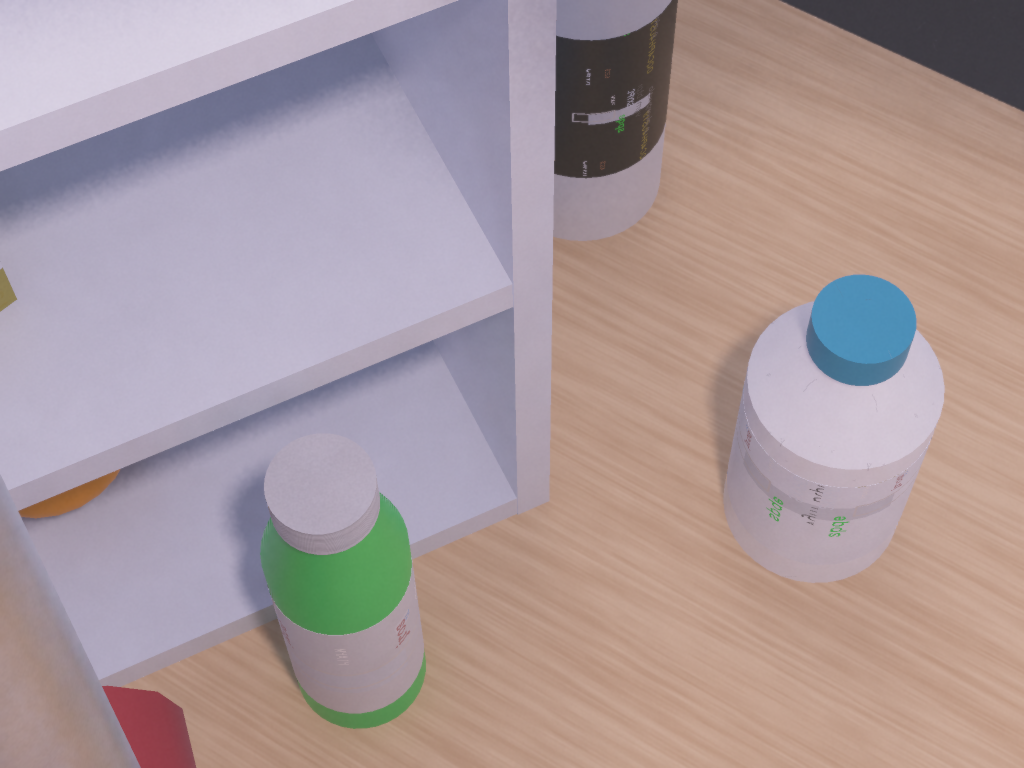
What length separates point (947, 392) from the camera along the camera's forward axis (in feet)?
2.196

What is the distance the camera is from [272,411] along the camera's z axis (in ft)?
2.149

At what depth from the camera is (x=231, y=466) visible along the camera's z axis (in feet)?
2.115

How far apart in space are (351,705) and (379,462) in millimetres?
91

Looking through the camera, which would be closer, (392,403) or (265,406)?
(265,406)

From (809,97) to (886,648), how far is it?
0.227m

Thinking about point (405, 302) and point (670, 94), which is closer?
point (405, 302)

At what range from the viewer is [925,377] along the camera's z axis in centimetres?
56.4

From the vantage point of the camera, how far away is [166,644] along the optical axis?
61.3 centimetres

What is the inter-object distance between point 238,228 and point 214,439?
13.8 centimetres

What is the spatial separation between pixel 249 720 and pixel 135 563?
6.5 centimetres

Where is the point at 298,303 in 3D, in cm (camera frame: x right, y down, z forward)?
(-5.8, -2.2, 51.8)

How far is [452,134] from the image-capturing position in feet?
1.695

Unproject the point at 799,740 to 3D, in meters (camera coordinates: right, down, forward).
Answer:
(0.092, 0.114, 0.608)

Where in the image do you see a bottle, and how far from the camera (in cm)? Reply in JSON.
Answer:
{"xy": [832, 431], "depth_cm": 55.6}

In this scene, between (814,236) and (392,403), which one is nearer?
(392,403)

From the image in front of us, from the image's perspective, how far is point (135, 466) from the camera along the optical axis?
2.116 feet

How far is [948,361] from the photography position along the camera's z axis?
0.676 metres
